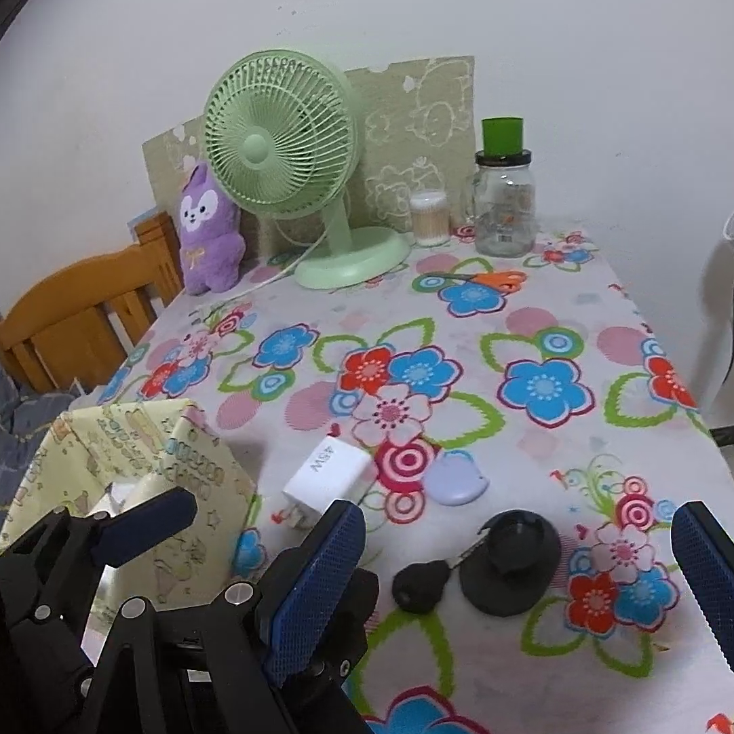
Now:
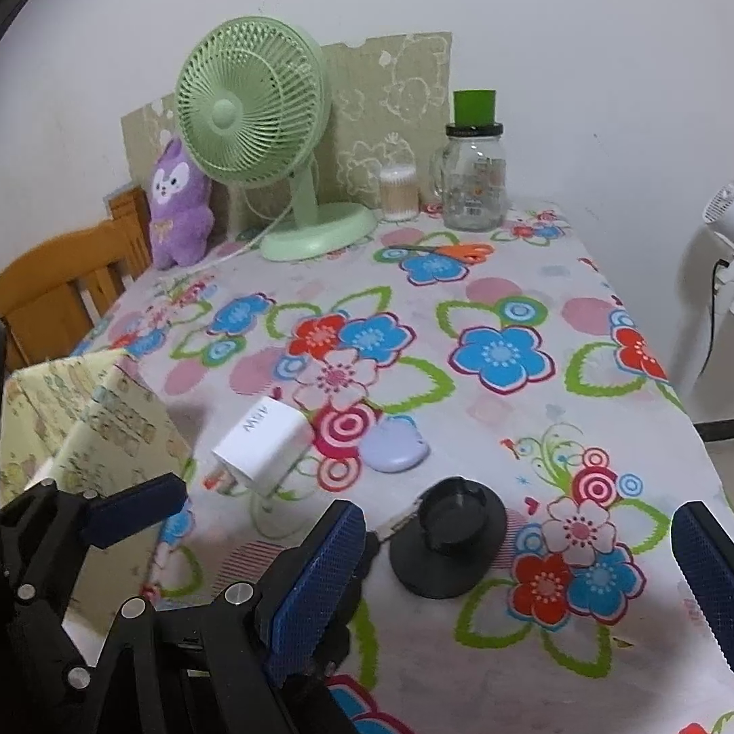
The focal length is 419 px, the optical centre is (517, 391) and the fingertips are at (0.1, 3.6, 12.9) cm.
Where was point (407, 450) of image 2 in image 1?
[468, 484]
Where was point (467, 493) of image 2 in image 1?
[526, 523]
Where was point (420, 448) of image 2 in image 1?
[480, 483]
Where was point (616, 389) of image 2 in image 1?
[650, 419]
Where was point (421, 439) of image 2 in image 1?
[480, 474]
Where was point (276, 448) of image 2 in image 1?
[344, 486]
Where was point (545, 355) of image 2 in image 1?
[585, 387]
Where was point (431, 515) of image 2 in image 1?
[496, 545]
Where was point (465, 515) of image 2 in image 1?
[525, 543]
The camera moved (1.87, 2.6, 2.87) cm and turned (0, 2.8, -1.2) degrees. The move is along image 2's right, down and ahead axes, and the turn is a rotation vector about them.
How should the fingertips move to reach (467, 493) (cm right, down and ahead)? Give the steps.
Same point in image 1: (526, 523)
Lens distortion: small
With the camera's turn undone = (526, 523) rotated by (0, -2.8, 1.2) degrees = (503, 523)
Shift in x = 503 − 467 = 36 px
Pixels from centre = 503 − 517 = -14 px
Depth = (focal length × move right − pixels from centre × move ahead) ÷ shift = (419 × 1.87 − (-14) × 2.87) ÷ 36 = (783.53 − (-40.18)) ÷ 36 = 823.71 ÷ 36 = 22.9 cm
Right of the camera = (x − centre x) × depth ÷ focal length = (467 − 517) × 22.9 ÷ 419 = -2.7 cm
Down from the camera = (y − centre y) × depth ÷ focal length = (493 − 391) × 22.9 ÷ 419 = 5.6 cm
Offset = (right, down, depth) − fingertips = (-2.7, 5.6, 22.9) − (0.1, 3.6, 12.9) = (-2.8, 2.0, 10.0) cm
Between the fingers? no
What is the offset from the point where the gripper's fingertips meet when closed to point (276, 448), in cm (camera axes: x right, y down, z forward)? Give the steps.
Same point in image 1: (344, 486)
Lens distortion: too large to triangulate
Depth ≈ 21.9 cm
Right of the camera ≈ -14.4 cm
Down from the camera ≈ 3.4 cm
Offset = (right, down, depth) − fingertips = (-14.4, 3.4, 21.9) − (0.1, 3.6, 12.9) = (-14.5, -0.2, 9.0) cm
Between the fingers? no
